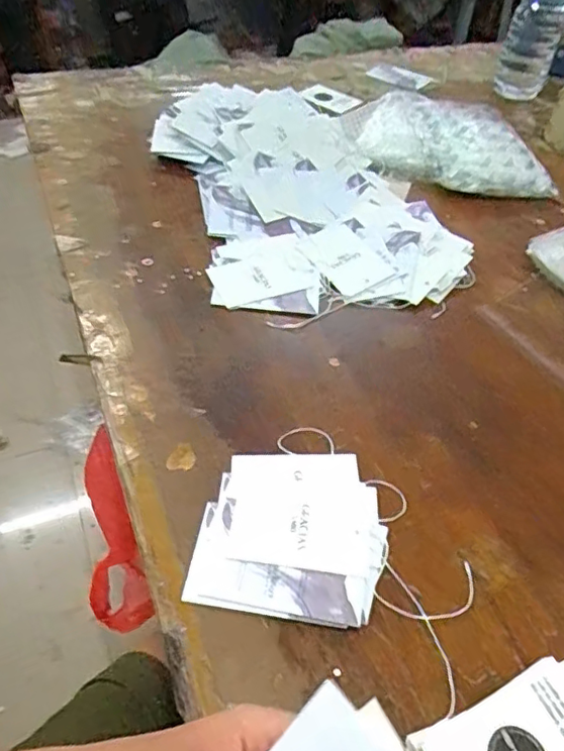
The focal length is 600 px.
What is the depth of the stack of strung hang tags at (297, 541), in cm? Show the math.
Opposite edges: (196, 541), (387, 541)
Real span: about 12.8 cm
Span in the image = 387 - 196 = 191 px
Depth = focal length * real span / span in the image = 600 * 12.8 / 191 = 40.2 cm
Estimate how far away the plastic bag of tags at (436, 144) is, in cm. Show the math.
Opposite edges: (343, 128), (542, 164)
Real span: about 26.5 cm
Span in the image = sqrt((542 - 343)^2 + (164 - 128)^2) = 202 px
Depth = focal length * real span / span in the image = 600 * 26.5 / 202 = 78.7 cm
